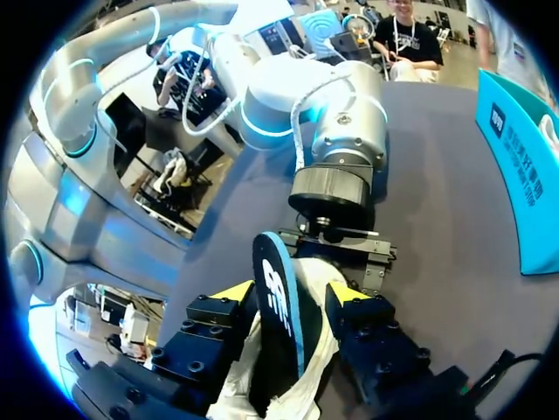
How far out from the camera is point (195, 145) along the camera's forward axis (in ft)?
6.90

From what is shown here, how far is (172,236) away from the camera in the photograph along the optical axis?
2.220 ft

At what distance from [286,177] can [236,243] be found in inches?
6.38

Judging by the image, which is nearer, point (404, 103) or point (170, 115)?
point (404, 103)

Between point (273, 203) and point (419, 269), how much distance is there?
0.866ft

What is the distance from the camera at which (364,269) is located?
0.695 ft

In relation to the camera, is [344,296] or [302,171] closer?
[344,296]

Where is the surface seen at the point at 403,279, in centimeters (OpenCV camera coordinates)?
(13.5, 7.8, 18.4)

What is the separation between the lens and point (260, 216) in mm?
335

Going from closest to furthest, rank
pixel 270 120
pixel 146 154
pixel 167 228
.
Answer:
pixel 270 120
pixel 167 228
pixel 146 154

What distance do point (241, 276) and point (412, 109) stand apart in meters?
0.52

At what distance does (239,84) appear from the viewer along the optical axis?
25.7 centimetres

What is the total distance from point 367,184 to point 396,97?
1.439 ft

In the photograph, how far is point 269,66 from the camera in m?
0.18

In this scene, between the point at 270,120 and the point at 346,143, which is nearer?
the point at 346,143

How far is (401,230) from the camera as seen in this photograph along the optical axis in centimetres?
21.5

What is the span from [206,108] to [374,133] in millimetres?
1466

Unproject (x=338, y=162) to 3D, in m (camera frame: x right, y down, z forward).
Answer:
(0.050, -0.057, 0.187)

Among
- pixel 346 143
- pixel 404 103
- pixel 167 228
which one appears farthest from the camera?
pixel 167 228

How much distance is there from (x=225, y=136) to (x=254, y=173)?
1326mm

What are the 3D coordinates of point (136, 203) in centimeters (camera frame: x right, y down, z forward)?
(-59.3, -4.5, 51.8)

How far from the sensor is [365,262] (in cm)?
21.6

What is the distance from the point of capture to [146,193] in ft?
2.95
